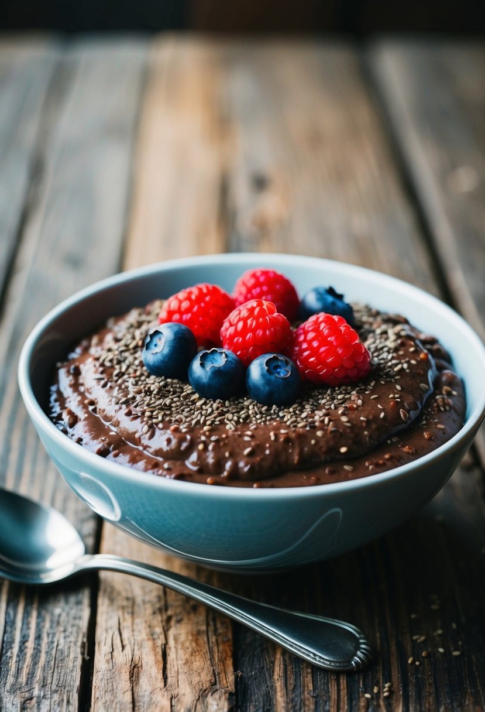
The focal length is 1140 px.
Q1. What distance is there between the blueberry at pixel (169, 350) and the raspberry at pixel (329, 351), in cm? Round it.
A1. 5 centimeters

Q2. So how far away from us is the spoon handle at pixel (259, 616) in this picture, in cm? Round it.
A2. 30 centimeters

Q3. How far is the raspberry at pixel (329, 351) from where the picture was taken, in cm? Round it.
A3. 32 centimeters

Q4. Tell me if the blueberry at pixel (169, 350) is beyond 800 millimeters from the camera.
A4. no

